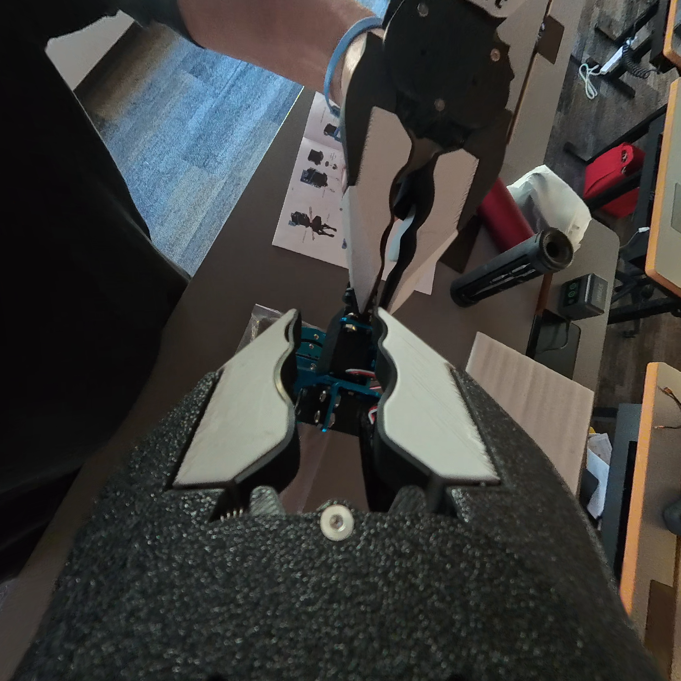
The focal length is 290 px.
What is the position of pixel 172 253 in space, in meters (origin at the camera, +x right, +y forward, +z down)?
(-0.841, 1.434, -0.439)

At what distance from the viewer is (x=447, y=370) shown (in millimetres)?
93

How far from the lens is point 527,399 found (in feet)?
1.71

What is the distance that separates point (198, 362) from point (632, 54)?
3.72 m

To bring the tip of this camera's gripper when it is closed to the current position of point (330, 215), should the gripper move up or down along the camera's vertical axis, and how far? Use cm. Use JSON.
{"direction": "up", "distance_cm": 19.7}

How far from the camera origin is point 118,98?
1.48 meters

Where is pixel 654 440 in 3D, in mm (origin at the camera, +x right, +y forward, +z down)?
(1039, 944, 331)

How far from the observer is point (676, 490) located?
93.2 cm

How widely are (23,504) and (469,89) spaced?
0.51 m

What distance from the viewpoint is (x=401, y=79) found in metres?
0.14

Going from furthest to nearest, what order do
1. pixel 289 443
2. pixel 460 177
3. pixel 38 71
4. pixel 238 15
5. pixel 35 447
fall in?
pixel 35 447
pixel 238 15
pixel 38 71
pixel 460 177
pixel 289 443

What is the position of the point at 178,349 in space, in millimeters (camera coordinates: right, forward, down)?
(-224, 396, 13)

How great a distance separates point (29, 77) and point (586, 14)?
4508mm

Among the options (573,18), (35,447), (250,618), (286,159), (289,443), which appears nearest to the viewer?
(250,618)

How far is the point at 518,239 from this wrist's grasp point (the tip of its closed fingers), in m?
0.53

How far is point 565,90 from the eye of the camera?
2410 millimetres

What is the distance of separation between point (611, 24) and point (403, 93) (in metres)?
4.65

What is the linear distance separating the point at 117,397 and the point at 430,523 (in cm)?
38.1

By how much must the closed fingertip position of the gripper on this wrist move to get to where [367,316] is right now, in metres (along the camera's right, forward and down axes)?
(0.015, 0.002, 0.002)

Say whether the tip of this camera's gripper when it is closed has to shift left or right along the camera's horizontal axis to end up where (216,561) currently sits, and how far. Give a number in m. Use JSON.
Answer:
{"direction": "left", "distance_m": 0.019}

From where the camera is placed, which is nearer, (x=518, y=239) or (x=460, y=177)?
(x=460, y=177)

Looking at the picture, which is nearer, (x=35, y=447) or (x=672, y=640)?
(x=35, y=447)

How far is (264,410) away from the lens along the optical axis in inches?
3.10

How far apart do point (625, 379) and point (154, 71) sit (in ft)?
11.71

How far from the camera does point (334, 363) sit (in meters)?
0.15

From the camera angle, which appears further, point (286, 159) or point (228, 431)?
point (286, 159)

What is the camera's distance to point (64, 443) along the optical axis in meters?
0.28
